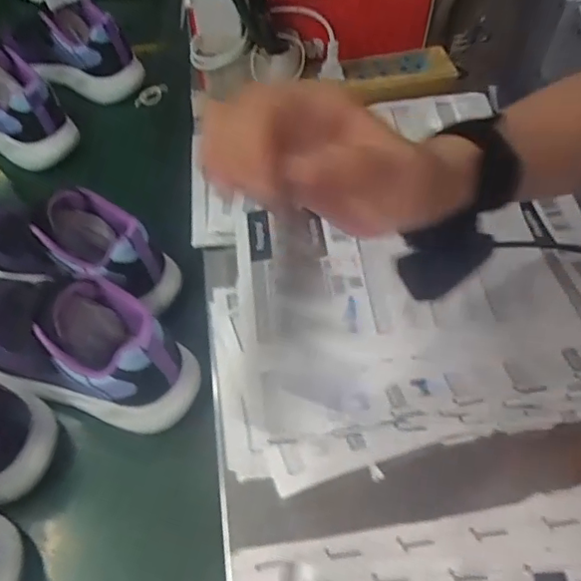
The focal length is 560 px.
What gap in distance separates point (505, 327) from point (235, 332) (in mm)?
196

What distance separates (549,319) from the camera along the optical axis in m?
0.418

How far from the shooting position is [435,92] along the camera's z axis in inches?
22.25

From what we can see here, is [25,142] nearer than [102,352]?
No

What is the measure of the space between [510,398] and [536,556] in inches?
3.76

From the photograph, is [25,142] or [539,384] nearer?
[539,384]

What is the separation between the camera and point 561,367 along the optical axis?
1.300ft

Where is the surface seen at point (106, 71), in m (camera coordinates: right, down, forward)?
(-0.206, -0.245, 0.610)

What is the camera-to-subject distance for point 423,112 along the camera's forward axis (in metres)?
0.560

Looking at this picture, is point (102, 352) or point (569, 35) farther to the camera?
point (569, 35)

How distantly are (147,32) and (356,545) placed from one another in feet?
2.214

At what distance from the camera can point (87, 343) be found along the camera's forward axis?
0.399 meters

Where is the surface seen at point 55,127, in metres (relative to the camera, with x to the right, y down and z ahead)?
(-0.240, -0.167, 0.556)

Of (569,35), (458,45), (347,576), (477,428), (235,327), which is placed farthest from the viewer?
(458,45)

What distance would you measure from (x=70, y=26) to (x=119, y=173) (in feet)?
0.575

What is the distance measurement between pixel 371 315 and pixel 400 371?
4.7cm

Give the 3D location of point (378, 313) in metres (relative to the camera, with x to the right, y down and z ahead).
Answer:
(0.064, 0.017, 0.420)

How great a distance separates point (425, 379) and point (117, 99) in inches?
17.79

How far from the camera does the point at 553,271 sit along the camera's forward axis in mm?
438

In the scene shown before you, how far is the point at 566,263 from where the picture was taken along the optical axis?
445mm

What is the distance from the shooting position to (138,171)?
24.95 inches

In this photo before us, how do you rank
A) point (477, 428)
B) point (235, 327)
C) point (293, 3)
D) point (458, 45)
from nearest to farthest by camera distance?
1. point (477, 428)
2. point (235, 327)
3. point (293, 3)
4. point (458, 45)

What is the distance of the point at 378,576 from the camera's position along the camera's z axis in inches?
12.84
